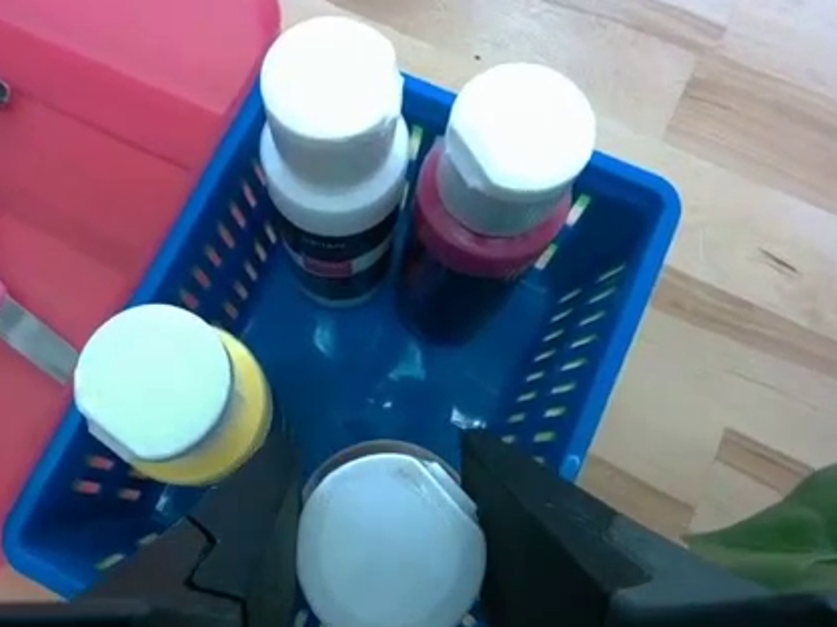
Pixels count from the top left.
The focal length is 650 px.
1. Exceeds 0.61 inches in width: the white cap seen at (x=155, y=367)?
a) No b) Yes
b)
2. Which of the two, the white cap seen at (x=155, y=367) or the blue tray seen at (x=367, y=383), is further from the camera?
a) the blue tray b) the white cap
a)
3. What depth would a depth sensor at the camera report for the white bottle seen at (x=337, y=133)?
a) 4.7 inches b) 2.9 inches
a)
